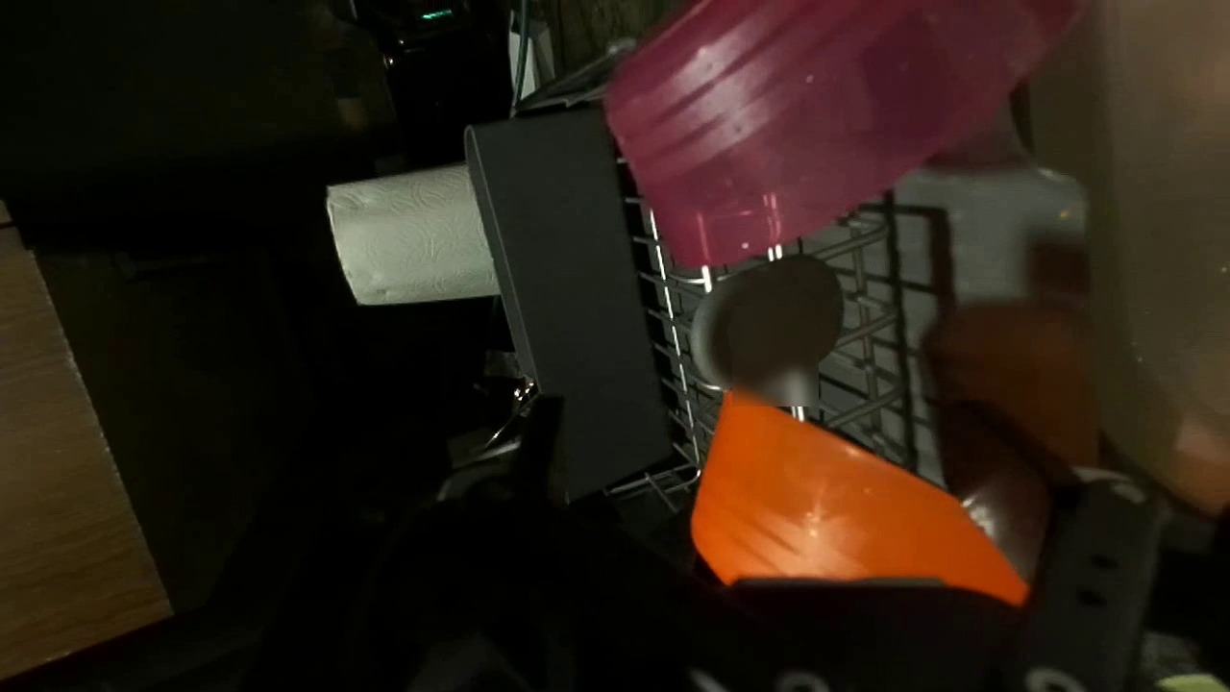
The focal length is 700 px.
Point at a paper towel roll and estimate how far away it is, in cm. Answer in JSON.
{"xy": [404, 217], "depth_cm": 70.5}
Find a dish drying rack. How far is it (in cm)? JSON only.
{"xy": [865, 414], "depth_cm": 33.4}
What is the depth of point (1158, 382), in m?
0.240
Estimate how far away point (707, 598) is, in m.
0.085
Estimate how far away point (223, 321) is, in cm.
108.0
